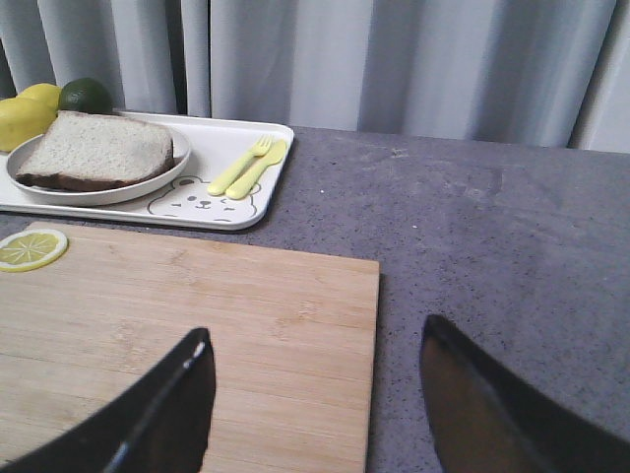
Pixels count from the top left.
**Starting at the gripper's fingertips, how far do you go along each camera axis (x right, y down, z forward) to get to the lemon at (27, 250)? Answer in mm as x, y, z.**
[-245, -10, 299]

